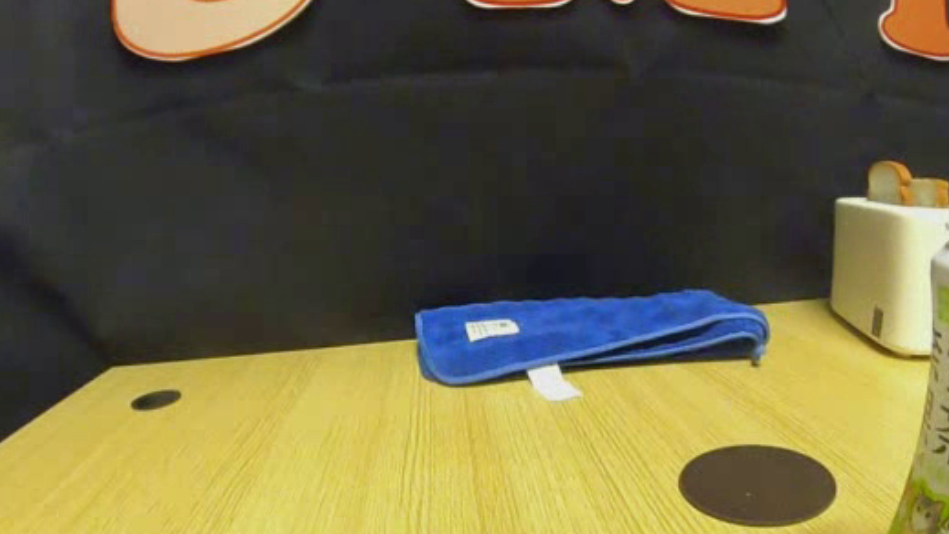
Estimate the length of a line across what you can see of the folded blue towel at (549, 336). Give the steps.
Physical span: about 35.2 cm
Edge pixels: (420, 347), (764, 319)
Span in the image = sqrt((764 - 420)^2 + (347 - 319)^2) = 345 px
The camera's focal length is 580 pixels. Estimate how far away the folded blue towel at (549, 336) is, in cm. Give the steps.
Distance = focal length * physical span / span in the image = 580 * 35.2 / 345 = 59.2 cm
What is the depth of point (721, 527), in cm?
29.4
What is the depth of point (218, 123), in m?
0.549
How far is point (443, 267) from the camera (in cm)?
65.3
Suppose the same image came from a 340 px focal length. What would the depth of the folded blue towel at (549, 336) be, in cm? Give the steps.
Distance = focal length * physical span / span in the image = 340 * 35.2 / 345 = 34.7 cm
